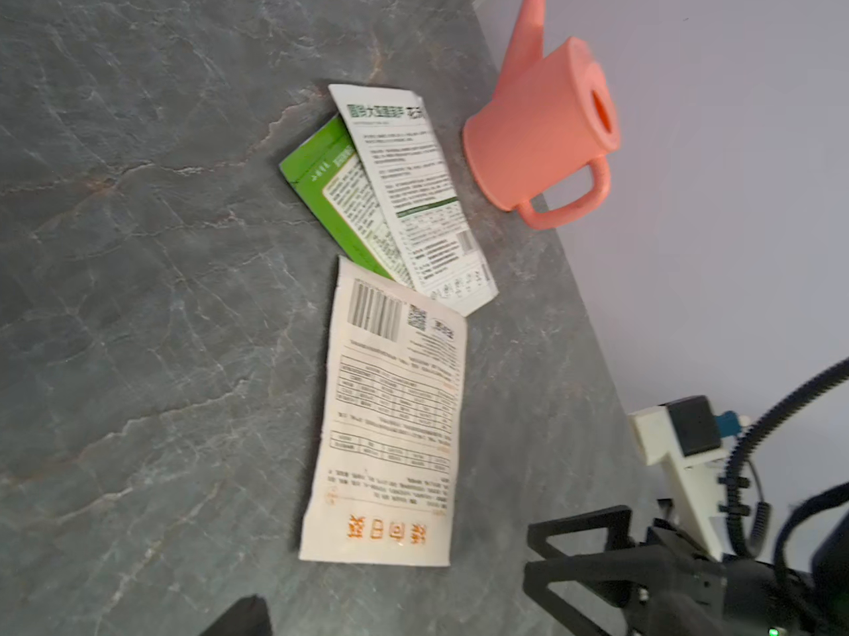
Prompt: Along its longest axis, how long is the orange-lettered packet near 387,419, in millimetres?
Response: 170 millimetres.

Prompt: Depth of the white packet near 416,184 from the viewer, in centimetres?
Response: 35.1 centimetres, roughly.

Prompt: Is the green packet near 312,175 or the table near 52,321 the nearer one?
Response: The table sits closer.

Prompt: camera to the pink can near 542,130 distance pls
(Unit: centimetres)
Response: Its depth is about 39.0 centimetres.

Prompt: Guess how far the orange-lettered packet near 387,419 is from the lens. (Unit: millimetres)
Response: It's 286 millimetres away.

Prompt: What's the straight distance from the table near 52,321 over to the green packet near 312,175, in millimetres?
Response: I'd say 158 millimetres.

